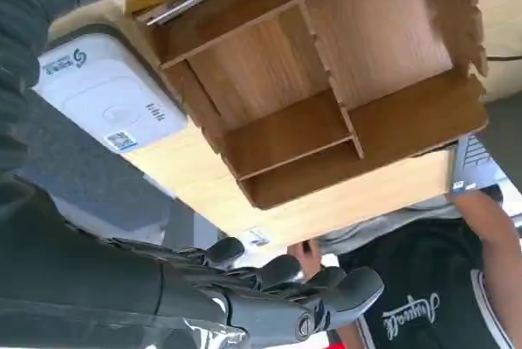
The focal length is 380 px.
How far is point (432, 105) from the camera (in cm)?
28.6
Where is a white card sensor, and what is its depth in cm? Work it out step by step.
Pixel: (110, 95)
Edges: (59, 39), (147, 145)
Size in the image = sqrt((147 - 59)**2 + (145 - 39)**2) = 138 px
Actual size ~ 12.2 cm
Distance = focal length * actual size / size in the image = 380 * 12.2 / 138 = 33.6 cm
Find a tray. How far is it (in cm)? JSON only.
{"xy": [437, 122], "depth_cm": 27.8}
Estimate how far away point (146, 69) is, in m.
0.319
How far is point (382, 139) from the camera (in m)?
0.289
